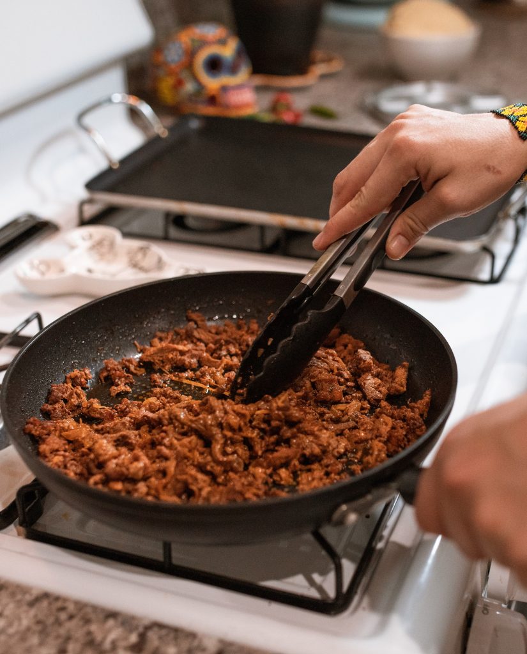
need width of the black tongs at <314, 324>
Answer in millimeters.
About 34 mm, judging by the image.
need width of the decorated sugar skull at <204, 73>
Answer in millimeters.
About 131 mm, judging by the image.
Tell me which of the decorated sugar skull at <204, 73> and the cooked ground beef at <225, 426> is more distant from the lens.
The decorated sugar skull is farther.
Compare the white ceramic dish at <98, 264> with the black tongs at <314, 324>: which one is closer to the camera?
The nearer one is the black tongs.
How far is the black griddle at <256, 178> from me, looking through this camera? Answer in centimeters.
The black griddle at <256, 178> sits about 107.7 cm away.
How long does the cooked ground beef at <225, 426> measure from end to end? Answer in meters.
0.254 m or so.
